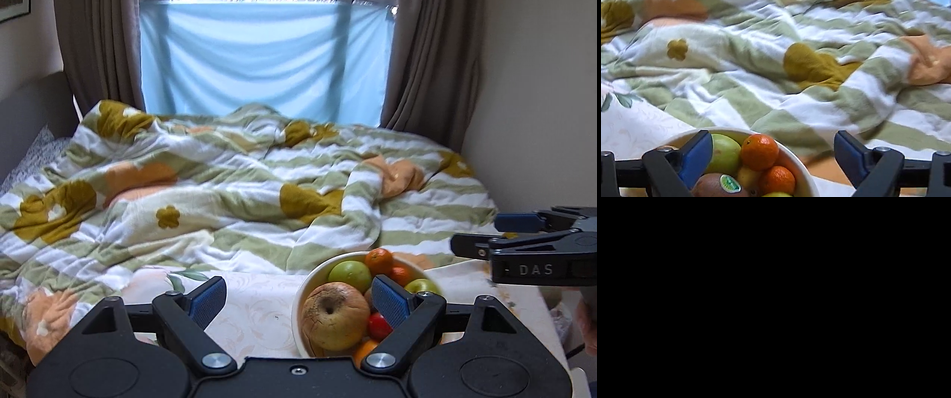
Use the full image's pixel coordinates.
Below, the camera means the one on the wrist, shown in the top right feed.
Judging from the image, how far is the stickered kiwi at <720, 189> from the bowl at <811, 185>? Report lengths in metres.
0.08
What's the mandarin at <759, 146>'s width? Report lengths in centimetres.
4
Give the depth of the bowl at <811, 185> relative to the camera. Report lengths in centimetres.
23
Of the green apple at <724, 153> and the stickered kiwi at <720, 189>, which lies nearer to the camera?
stickered kiwi
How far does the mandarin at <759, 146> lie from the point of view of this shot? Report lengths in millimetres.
249
